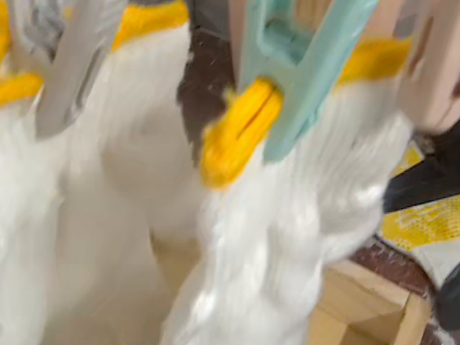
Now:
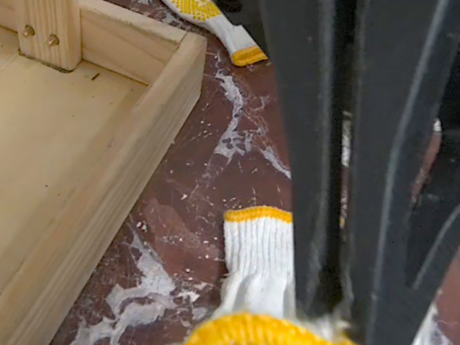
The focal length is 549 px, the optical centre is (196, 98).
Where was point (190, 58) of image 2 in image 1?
[418, 326]
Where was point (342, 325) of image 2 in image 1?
moved
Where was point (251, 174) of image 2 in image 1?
out of view
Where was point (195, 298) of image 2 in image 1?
out of view
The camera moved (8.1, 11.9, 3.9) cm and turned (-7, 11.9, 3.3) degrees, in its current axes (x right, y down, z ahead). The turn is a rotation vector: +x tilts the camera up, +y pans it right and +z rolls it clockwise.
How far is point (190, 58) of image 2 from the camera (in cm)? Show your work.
In image 1: (418, 326)
Lens distortion: small, but non-square pixels can throw off triangulation
Depth by eye ≈ 37.5 cm
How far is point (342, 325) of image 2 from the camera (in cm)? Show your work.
In image 1: it moved, so can't triangulate
Depth by eye ≈ 9.7 cm
